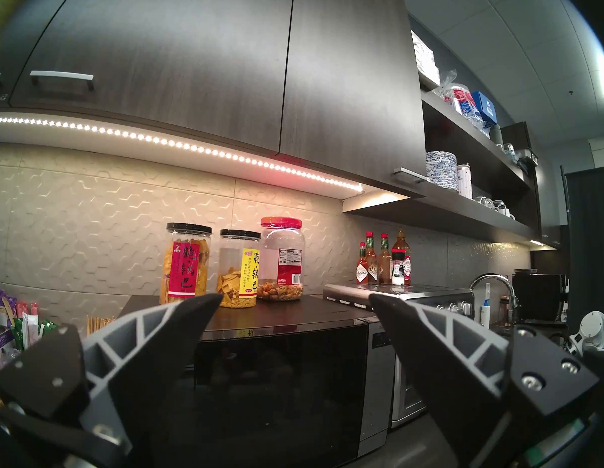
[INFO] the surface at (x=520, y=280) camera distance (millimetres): 1549
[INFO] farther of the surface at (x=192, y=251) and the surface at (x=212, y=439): surface at (x=192, y=251)
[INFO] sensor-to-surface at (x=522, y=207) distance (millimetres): 1557
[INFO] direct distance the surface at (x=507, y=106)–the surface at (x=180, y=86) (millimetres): 3320
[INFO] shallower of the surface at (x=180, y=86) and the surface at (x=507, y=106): surface at (x=180, y=86)
